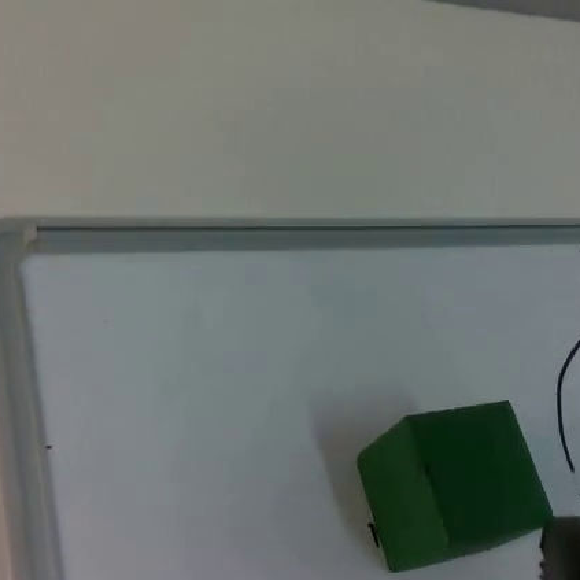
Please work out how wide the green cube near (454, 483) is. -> My estimate is 0.067 m.
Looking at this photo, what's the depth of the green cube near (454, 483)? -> Depth: 0.299 m.
